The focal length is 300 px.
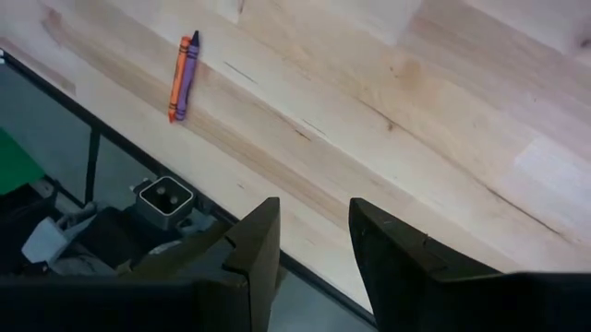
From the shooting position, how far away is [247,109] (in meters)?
0.281

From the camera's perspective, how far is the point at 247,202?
32.8 cm

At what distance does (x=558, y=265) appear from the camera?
22.9 centimetres

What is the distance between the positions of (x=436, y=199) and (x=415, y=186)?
0.78 inches

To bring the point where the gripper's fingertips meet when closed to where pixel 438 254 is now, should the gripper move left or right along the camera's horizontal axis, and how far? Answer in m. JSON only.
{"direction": "right", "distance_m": 0.022}

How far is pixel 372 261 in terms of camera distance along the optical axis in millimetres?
87

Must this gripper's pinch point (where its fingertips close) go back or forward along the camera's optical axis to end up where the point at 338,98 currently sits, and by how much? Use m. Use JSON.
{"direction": "forward", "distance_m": 0.135}

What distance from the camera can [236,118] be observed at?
290 millimetres

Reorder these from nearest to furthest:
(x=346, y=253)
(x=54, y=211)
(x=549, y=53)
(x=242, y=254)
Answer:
1. (x=242, y=254)
2. (x=549, y=53)
3. (x=346, y=253)
4. (x=54, y=211)

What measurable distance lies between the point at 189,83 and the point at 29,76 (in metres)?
0.272

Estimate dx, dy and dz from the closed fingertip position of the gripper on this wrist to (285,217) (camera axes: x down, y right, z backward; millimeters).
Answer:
(37, -18, -205)

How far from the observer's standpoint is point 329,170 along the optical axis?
10.75 inches

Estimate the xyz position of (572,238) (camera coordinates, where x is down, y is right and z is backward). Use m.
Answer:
(0.055, 0.205, -0.218)

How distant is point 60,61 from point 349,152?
36.4cm

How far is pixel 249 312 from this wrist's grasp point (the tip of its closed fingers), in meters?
0.057

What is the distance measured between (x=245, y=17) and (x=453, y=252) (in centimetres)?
24.1

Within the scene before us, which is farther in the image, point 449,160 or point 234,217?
point 234,217

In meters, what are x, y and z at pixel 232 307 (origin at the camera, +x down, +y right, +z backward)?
(0.021, -0.009, -0.044)

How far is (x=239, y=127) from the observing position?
0.293 m

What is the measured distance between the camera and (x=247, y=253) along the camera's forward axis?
0.066 m

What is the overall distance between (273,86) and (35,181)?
2.526 m

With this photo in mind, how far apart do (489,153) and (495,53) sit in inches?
2.73

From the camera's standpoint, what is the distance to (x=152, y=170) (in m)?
0.361

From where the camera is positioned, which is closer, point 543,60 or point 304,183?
point 543,60

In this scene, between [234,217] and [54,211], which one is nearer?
[234,217]

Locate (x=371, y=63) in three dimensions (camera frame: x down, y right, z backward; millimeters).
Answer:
(-76, 59, -223)

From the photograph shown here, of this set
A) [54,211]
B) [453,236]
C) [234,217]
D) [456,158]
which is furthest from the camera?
[54,211]
